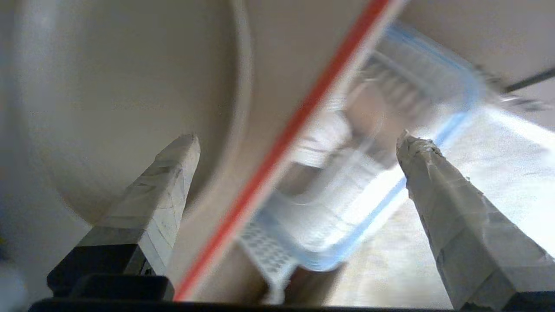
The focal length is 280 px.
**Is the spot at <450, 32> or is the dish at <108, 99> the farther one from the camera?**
The spot at <450, 32> is further away.

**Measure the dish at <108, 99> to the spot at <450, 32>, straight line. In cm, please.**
Close to 31.7 cm.

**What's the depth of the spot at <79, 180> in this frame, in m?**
It's about 0.201 m away.

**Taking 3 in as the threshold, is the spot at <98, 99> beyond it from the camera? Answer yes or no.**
Yes

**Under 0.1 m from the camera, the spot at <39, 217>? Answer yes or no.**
No

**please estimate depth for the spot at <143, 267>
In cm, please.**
About 7.1 cm.

